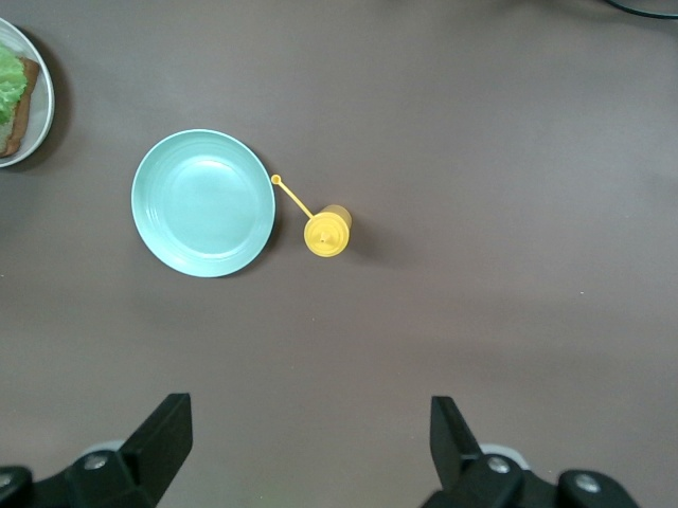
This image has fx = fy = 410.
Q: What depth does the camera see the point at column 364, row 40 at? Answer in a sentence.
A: It's roughly 529 millimetres from the lens.
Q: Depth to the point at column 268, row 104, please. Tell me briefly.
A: Close to 549 millimetres.
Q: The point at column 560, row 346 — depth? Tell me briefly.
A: Roughly 583 millimetres.
